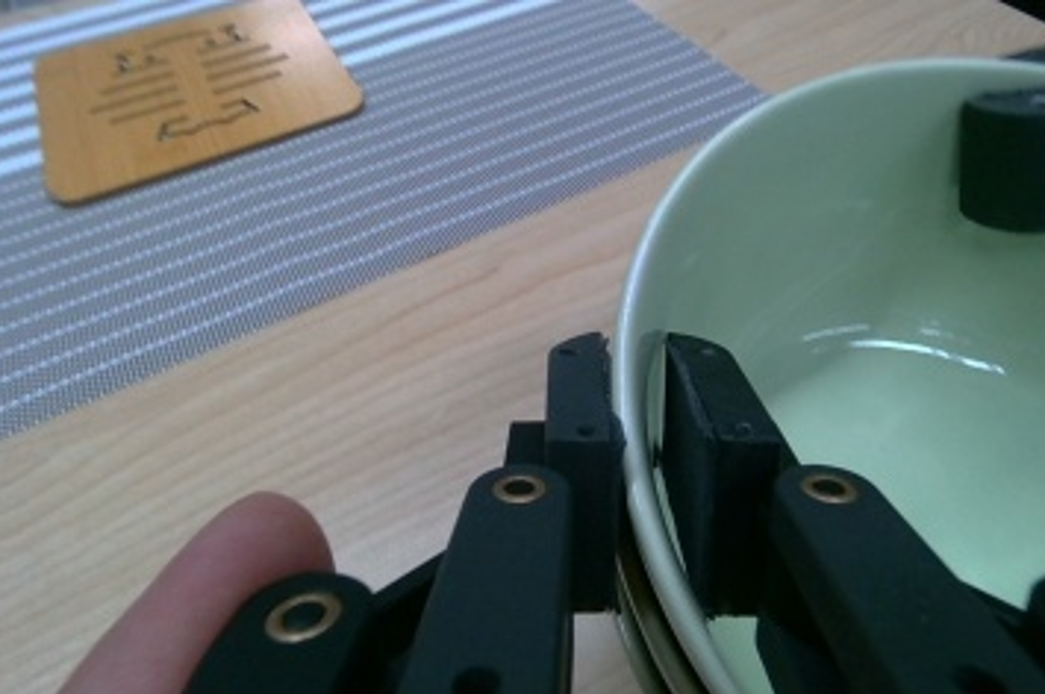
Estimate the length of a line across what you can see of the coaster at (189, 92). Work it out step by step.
Actual span ~ 13.7 cm
Edges: (41, 135), (324, 44)
Span in pixels = sqrt((324 - 41)**2 + (135 - 44)**2) = 297 px
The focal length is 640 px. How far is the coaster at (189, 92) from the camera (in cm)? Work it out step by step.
Distance from the camera = focal length * actual span / span in pixels = 640 * 13.7 / 297 = 29.5 cm
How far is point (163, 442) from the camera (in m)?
0.201
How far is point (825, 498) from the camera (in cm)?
6.8
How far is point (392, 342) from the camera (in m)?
0.222
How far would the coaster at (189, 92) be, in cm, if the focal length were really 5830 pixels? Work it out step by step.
Distance from the camera = focal length * actual span / span in pixels = 5830 * 13.7 / 297 = 268.9 cm
